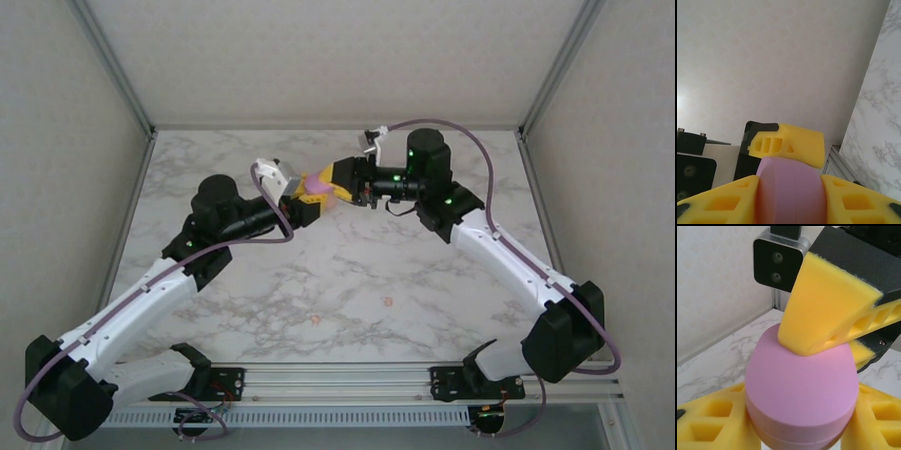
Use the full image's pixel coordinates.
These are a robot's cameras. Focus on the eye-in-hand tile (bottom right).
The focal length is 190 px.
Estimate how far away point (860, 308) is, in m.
0.062
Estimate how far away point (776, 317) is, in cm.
82.2
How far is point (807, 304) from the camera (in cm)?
7.0
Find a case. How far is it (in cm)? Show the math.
Location: (800, 387)
Edges: (745, 378), (853, 409)
Size in the image = sqrt((853 - 745)^2 + (409 - 378)^2) = 112 px
Real size: about 3.6 cm
Depth = focal length * real size / size in the image = 190 * 3.6 / 112 = 6.1 cm
